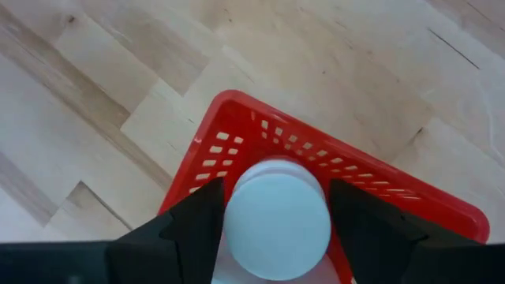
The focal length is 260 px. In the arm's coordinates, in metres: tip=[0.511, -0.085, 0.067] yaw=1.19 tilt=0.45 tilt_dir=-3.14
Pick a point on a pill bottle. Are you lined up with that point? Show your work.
Pill bottle: at (275, 217)
Going straight down, the gripper lands at: (278, 189)
Gap right in the image ≈ 0.003 m
Gap up in the image ≈ -0.006 m
Image right, in the arm's axes = (cos(yaw), sin(yaw)) = (cos(1.19), sin(1.19)) = (0.372, 0.928)
Image up, in the arm's axes = (-sin(yaw), cos(yaw)) = (-0.928, 0.372)
Move = gap right * image right + gap up * image up = 0.003 * (0.372, 0.928) + (-0.006) * (-0.928, 0.372) = (0.007, 0.001) m
New position = tip + move = (0.511, -0.085) + (0.007, 0.001) = (0.518, -0.084) m
Distance to move = sqrt(0.007^2 + 0.001^2) = 0.007 m
Lined up (within 0.02 m)? 0.007 < 0.02, so yes
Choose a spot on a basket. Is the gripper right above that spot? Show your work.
Basket: at (236, 106)
Going straight down, the gripper lands at: (278, 189)
Gap right in the image ≈ -0.016 m
Gap up in the image ≈ 0.034 m
Image right, in the arm's axes = (cos(yaw), sin(yaw)) = (cos(1.19), sin(1.19)) = (0.372, 0.928)
Image up, in the arm's axes = (-sin(yaw), cos(yaw)) = (-0.928, 0.372)
Move = gap right * image right + gap up * image up = -0.016 * (0.372, 0.928) + 0.034 * (-0.928, 0.372) = (-0.038, -0.002) m
New position = tip + move = (0.511, -0.085) + (-0.038, -0.002) = (0.473, -0.087) m
Distance to move = sqrt((-0.038)^2 + (-0.002)^2) = 0.038 m
Lined up (within 0.02 m)? 0.038 >= 0.02, so no
